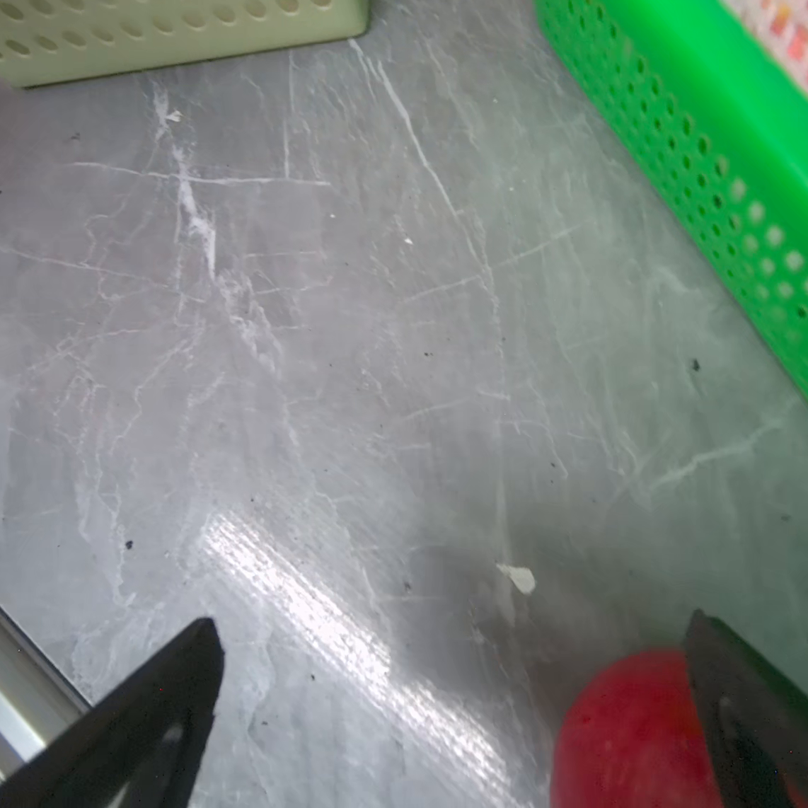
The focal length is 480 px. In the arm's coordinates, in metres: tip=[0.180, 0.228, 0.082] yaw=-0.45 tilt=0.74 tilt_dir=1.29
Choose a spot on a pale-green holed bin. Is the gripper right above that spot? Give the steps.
Pale-green holed bin: pixel (42, 19)
Spot straight below the gripper: (489, 589)
Offset right in the picture ≈ -0.189 m
Offset up in the picture ≈ 0.215 m
Picture right, in the arm's axes = (cos(yaw), sin(yaw)) = (cos(-0.45), sin(-0.45)) = (0.900, -0.435)
Picture up, in the arm's axes = (-sin(yaw), cos(yaw)) = (0.435, 0.900)
Move = offset right × picture right + offset up × picture up = -0.189 × (0.900, -0.435) + 0.215 × (0.435, 0.900) = (-0.077, 0.276) m
Goal = tip + move = (0.180, 0.228) + (-0.077, 0.276) = (0.103, 0.504) m
Length of the move = √((-0.077)² + 0.276²) = 0.287 m
Lined up (within 0.02 m)? 0.287 ≥ 0.02, so no
